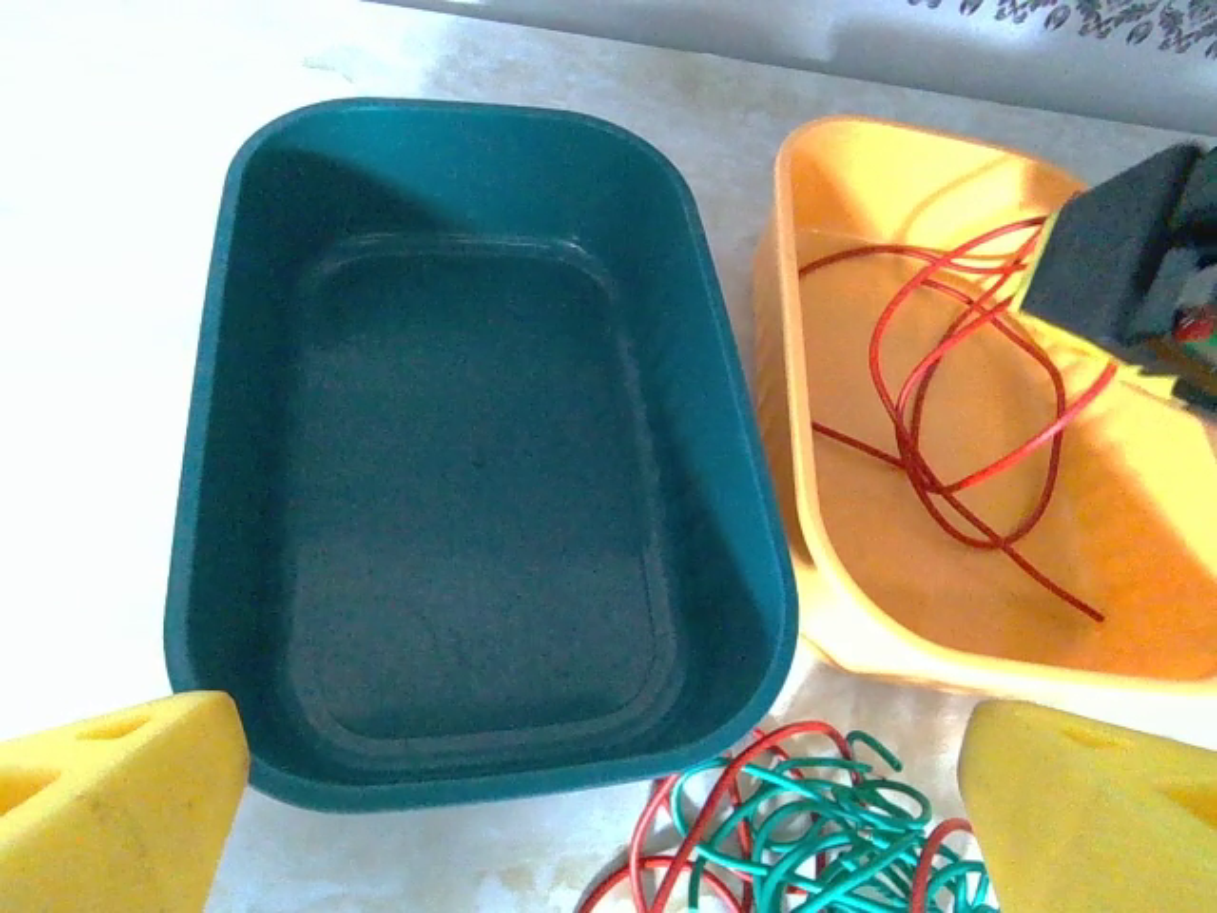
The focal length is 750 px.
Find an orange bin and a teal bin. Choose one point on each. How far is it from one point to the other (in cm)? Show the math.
Orange bin: at (906, 603), depth ≈ 28.6 cm
Teal bin: at (483, 565), depth ≈ 26.4 cm
Offset in the image plane ≈ 16.0 cm
Depth offset = 28.6 - 26.4 = 2.2 cm
Straight-line distance = √(offset in the image plane² + depth offset²) = √(16.0² + 2.2²) = 16.2 cm
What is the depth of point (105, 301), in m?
0.290
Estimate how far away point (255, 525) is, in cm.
23.9
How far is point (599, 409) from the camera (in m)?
0.304
